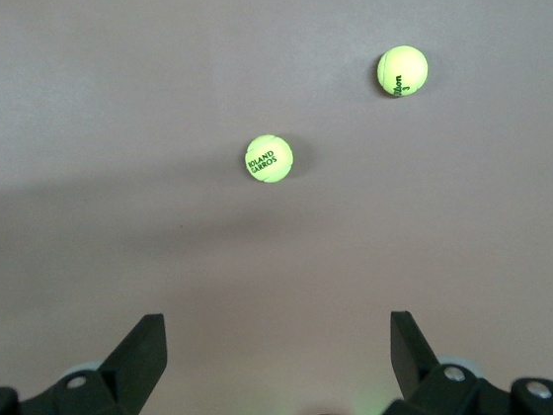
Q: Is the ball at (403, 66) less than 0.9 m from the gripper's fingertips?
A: yes
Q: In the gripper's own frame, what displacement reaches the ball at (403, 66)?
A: 0.147 m to the right, then 0.169 m up, then 0.364 m forward
